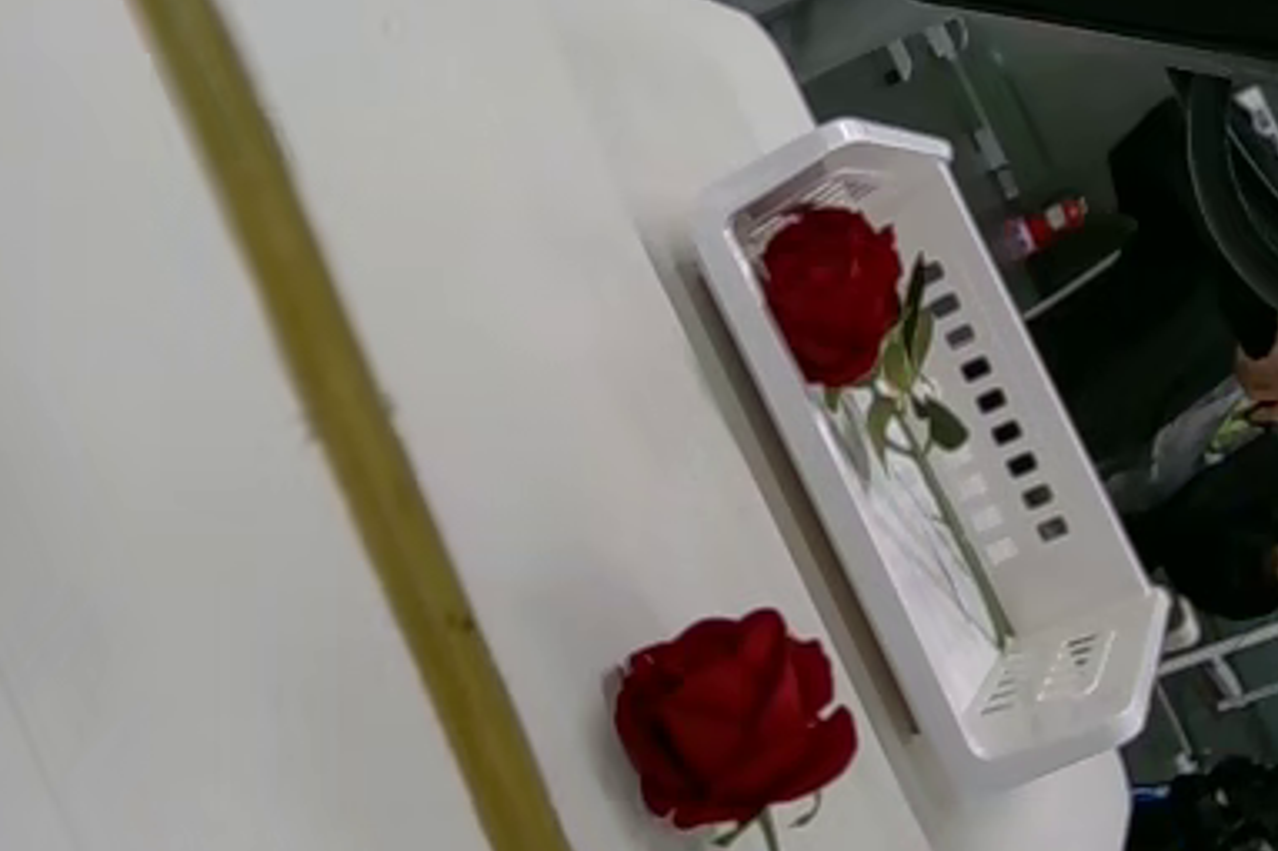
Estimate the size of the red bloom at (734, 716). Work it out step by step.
True span ≈ 8.4 cm
Endpoints: (631, 759), (829, 678)
Apparent span = sqrt((829 - 631)^2 + (759 - 678)^2) = 214 px
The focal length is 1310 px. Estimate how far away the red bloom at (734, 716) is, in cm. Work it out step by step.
Depth = focal length * true span / apparent span = 1310 * 8.4 / 214 = 51.4 cm
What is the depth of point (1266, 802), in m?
1.176
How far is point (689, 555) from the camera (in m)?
0.608
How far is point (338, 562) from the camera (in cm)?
41.1
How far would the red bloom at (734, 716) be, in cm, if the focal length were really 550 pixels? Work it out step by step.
Depth = focal length * true span / apparent span = 550 * 8.4 / 214 = 21.6 cm
